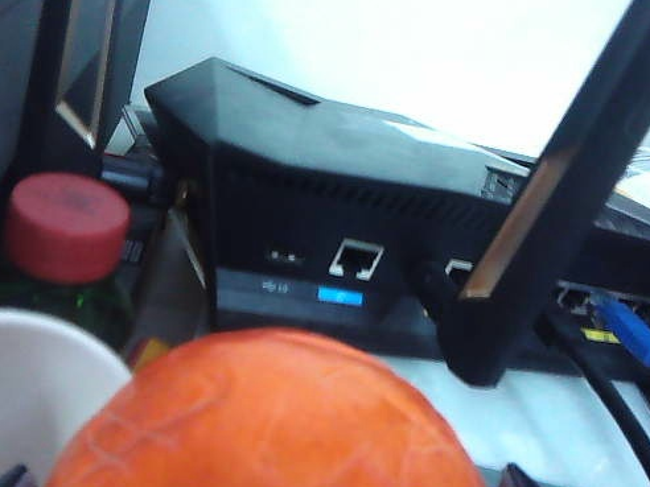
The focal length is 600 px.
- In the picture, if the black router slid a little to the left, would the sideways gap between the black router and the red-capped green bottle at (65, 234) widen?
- No
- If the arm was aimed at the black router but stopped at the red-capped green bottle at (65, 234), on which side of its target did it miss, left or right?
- Left
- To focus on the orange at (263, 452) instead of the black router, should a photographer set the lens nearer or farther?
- Nearer
